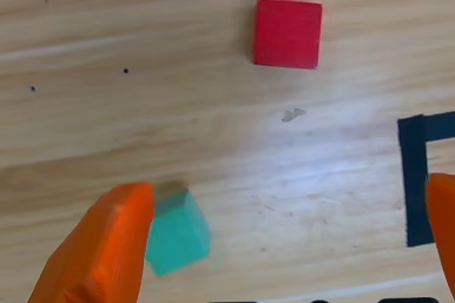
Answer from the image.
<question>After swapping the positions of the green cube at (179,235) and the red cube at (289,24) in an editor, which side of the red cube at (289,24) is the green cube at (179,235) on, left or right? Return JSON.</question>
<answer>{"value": "right"}</answer>
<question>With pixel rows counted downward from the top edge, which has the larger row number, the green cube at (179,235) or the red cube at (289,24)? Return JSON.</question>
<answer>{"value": "the green cube"}</answer>
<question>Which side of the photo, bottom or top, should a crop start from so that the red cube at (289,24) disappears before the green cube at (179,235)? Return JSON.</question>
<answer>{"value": "top"}</answer>
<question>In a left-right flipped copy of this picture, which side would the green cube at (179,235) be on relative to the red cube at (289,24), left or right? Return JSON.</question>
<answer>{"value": "right"}</answer>
